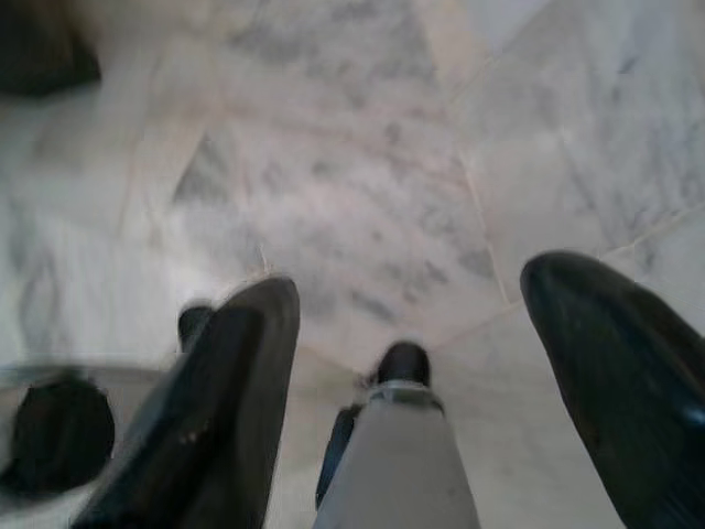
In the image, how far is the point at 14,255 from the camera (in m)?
0.757

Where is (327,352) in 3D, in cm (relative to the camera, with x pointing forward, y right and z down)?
(65.7, -3.5, 13.9)

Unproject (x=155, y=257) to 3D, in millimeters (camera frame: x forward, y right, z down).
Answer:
(696, -307, -1)

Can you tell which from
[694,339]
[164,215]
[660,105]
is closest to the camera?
[694,339]

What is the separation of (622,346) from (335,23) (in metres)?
0.689

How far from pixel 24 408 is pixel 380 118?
20.90 inches

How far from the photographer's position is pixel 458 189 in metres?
0.631

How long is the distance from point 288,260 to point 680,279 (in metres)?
0.544

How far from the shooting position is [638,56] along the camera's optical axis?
596mm

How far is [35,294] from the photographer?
74.0 cm

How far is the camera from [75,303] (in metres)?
0.721

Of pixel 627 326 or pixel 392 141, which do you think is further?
pixel 392 141

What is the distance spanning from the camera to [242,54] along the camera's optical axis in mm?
676

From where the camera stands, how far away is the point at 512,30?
61.5 centimetres

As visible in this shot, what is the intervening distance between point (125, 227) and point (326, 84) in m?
0.391

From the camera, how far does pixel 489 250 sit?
62.5cm

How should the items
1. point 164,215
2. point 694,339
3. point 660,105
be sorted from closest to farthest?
1. point 694,339
2. point 660,105
3. point 164,215

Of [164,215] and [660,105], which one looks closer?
[660,105]

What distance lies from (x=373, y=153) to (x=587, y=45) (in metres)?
0.325

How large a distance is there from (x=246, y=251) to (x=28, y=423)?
400 mm

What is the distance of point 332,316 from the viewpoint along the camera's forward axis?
65.6 cm

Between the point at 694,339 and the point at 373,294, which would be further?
the point at 373,294

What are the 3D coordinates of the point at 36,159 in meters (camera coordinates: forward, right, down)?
(0.793, -0.564, -0.177)
